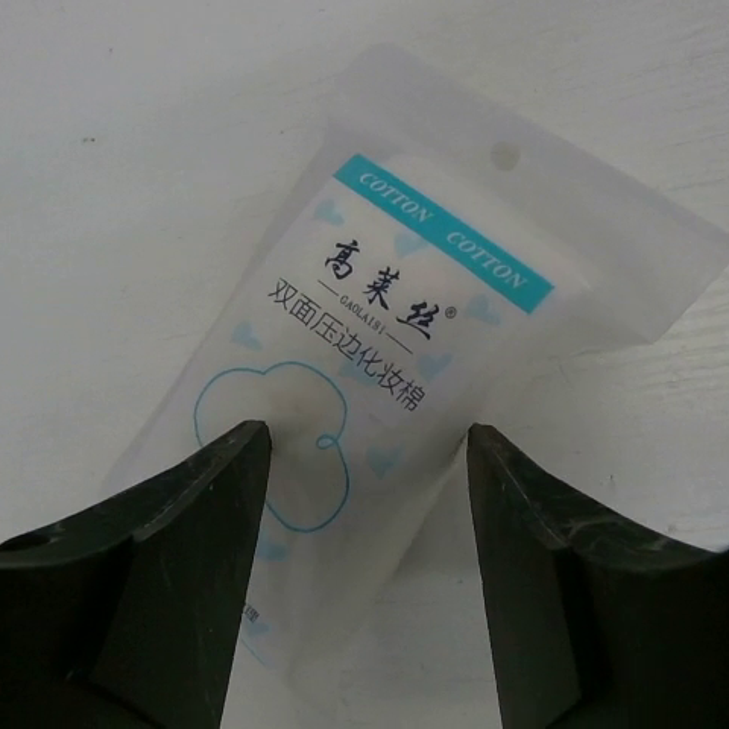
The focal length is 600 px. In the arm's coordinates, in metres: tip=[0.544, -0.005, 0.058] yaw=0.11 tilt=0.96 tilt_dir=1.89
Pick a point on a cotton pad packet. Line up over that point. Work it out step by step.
Cotton pad packet: at (400, 350)
Where the gripper would land: (366, 437)
Offset right in the picture ≈ 0.011 m
Offset up in the picture ≈ 0.021 m
Picture right, in the arm's axes = (cos(yaw), sin(yaw)) = (cos(0.11), sin(0.11)) = (0.994, 0.110)
Picture up, in the arm's axes = (-sin(yaw), cos(yaw)) = (-0.110, 0.994)
Move = offset right × picture right + offset up × picture up = 0.011 × (0.994, 0.110) + 0.021 × (-0.110, 0.994) = (0.009, 0.022) m
Target = tip + move = (0.544, -0.005) + (0.009, 0.022) = (0.553, 0.017) m
Distance to move = √(0.009² + 0.022²) = 0.024 m
Lined up before the move (within 0.02 m)? 0.024 ≥ 0.02, so no
